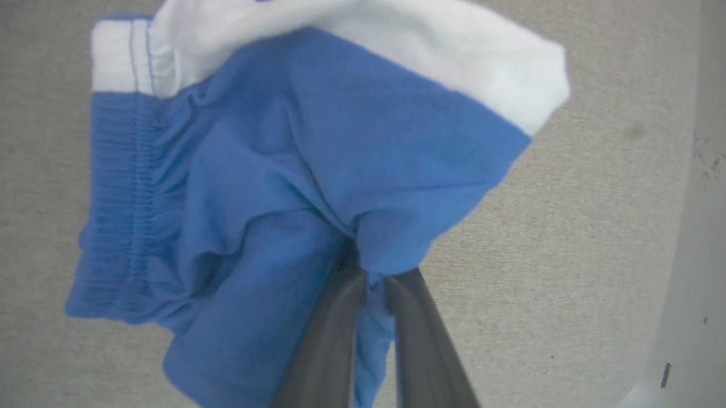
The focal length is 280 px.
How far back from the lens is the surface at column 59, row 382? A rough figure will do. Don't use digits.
thirteen centimetres

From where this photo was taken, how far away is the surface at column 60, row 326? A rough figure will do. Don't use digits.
thirteen centimetres

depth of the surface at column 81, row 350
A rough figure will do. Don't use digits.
thirteen centimetres

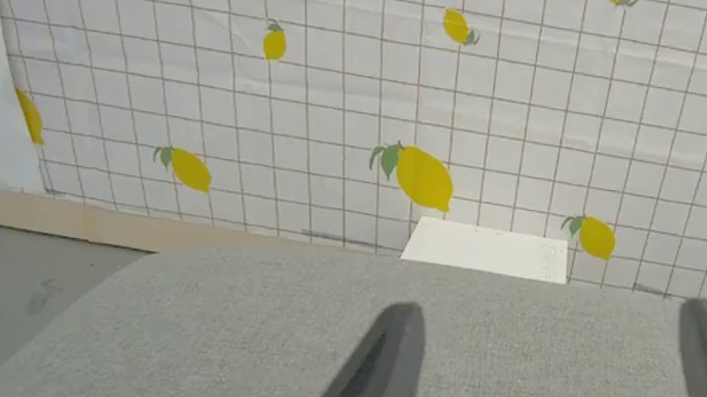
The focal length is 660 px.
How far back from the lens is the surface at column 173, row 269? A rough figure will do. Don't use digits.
forty-six centimetres

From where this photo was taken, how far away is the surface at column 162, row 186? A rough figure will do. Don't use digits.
one hundred nine centimetres

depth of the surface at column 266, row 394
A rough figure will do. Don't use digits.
thirty-three centimetres

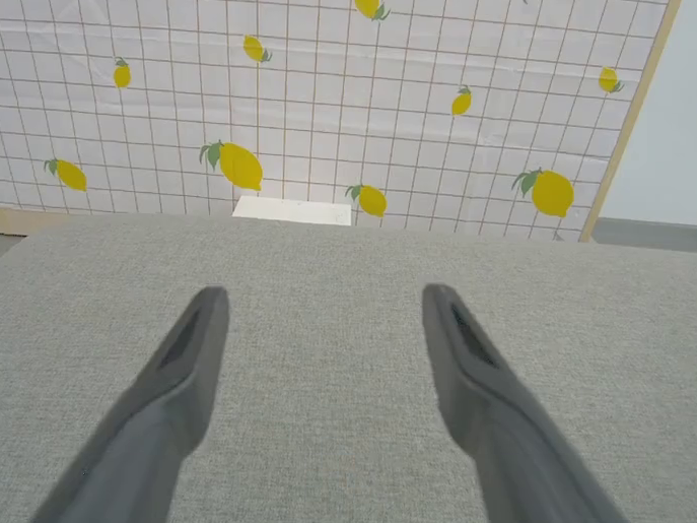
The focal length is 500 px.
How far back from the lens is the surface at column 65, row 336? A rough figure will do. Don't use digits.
thirty centimetres

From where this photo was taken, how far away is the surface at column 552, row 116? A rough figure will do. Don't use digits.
ninety centimetres

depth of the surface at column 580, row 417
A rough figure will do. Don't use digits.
twenty-eight centimetres

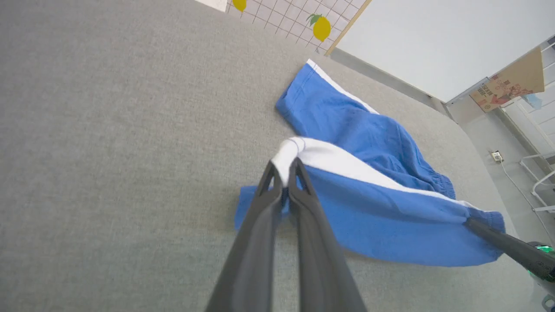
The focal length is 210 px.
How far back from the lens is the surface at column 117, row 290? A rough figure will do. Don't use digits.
fourteen centimetres

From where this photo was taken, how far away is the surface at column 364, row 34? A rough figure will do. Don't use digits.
one hundred nine centimetres

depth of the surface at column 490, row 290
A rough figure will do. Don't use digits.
thirty-three centimetres

